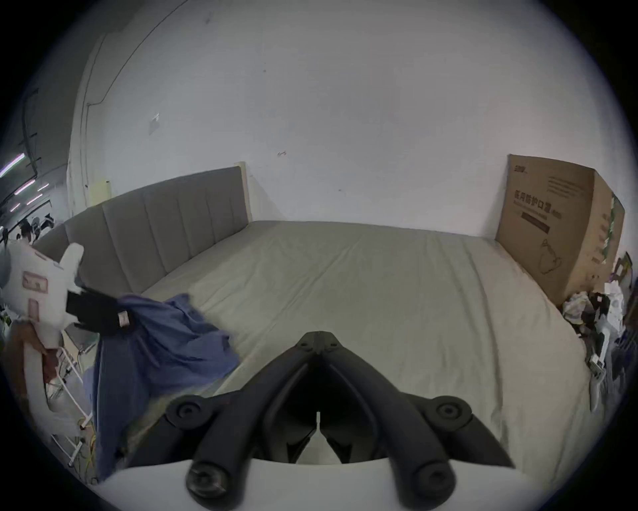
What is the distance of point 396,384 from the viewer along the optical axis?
0.247 m

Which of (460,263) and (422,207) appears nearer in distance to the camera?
(460,263)

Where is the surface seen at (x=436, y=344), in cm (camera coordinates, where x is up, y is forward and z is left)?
(-17.8, 30.3, -23.4)

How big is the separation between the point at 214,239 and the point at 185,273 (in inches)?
11.30

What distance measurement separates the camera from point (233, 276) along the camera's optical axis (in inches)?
22.17

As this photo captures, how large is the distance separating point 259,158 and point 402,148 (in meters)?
0.769

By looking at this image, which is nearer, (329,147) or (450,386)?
(450,386)

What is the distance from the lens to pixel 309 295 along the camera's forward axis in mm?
474

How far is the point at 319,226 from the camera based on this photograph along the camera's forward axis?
37.78 inches

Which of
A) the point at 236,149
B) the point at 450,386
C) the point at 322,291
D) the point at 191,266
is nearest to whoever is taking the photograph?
the point at 450,386

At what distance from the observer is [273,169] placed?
97.3 cm

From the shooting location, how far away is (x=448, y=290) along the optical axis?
1.457 ft

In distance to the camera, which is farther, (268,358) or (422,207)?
(422,207)

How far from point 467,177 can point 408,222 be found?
40.1 centimetres

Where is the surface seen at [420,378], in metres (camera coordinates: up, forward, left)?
(-0.210, 0.249, -0.175)

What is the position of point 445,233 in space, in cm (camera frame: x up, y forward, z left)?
(11.3, 82.5, -64.7)

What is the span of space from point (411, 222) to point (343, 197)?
0.380m

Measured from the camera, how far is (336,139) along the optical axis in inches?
31.99

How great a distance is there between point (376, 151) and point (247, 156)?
0.729 m

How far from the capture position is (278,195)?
3.409 ft

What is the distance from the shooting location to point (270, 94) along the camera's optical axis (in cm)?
76.7

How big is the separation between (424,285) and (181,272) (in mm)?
828

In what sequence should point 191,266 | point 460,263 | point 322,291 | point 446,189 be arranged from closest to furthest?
point 322,291 → point 460,263 → point 191,266 → point 446,189
